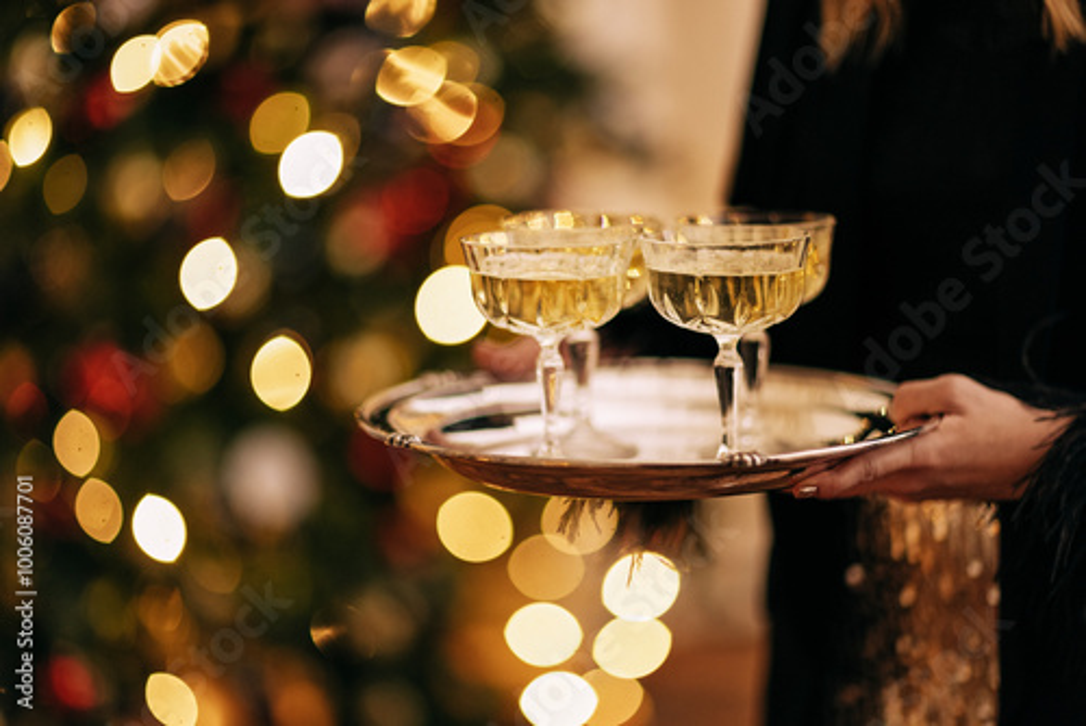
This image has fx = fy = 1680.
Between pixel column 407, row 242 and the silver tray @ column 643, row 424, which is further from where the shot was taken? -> pixel column 407, row 242
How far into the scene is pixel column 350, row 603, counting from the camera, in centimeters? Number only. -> 147.6
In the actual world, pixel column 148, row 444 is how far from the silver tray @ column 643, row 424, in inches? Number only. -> 20.3
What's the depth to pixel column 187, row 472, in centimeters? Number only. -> 140.4
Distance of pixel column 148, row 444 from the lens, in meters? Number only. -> 1.429
